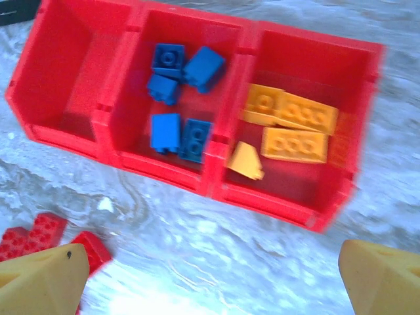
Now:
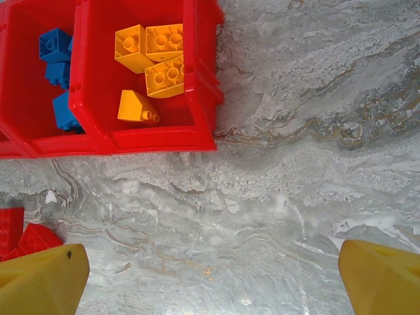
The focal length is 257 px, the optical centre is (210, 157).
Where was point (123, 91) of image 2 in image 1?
[241, 143]
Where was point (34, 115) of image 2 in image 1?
[128, 125]
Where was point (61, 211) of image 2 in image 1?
[116, 224]
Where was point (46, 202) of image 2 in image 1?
[99, 208]
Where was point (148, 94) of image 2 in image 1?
[262, 153]
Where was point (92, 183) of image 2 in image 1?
[162, 208]
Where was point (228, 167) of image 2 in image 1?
[313, 243]
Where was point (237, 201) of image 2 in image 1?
[315, 275]
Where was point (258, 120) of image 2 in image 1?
[353, 212]
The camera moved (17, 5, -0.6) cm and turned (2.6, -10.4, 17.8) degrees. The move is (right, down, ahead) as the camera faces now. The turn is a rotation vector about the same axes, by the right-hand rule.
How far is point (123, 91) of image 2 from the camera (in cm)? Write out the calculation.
Match in image 1: (241, 143)
Lens distortion: small
Without the rotation = (241, 143) rotated by (-2.6, 10.4, -17.8) degrees = (285, 138)
Parallax in x = 285 - 123 = 162 px
Pixels from centre = 285 - 210 = 75 px
Depth = (focal length · move right - pixels from centre · move ahead) / parallax = (257 · 17 - 75 · (-0.6)) / 162 = (4369 - (-45)) / 162 = 4414 / 162 = 27.2 cm
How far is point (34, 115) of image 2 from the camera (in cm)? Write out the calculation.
Match in image 1: (128, 125)
Lens distortion: small
Without the rotation = (128, 125) rotated by (-2.6, 10.4, -17.8) degrees = (173, 156)
Parallax in x = 173 - 34 = 139 px
Pixels from centre = 173 - 210 = -37 px
Depth = (focal length · move right - pixels from centre · move ahead) / parallax = (257 · 17 - (-37) · (-0.6)) / 139 = (4369 - 22.2) / 139 = 4346.8 / 139 = 31.3 cm
